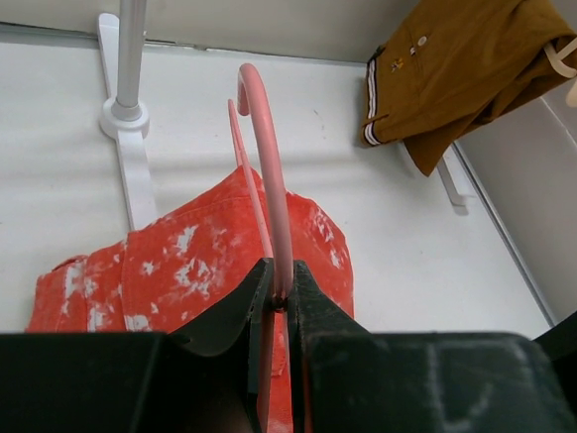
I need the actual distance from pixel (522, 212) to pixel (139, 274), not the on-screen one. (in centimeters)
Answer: 64.2 cm.
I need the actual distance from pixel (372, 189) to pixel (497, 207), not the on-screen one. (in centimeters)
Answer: 27.8 cm.
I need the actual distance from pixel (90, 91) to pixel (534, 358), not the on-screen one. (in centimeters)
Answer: 59.7 cm.
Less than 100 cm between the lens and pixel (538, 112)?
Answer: Yes.
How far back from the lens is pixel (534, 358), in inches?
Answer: 1.3 in.
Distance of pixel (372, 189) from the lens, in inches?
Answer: 23.8 in.
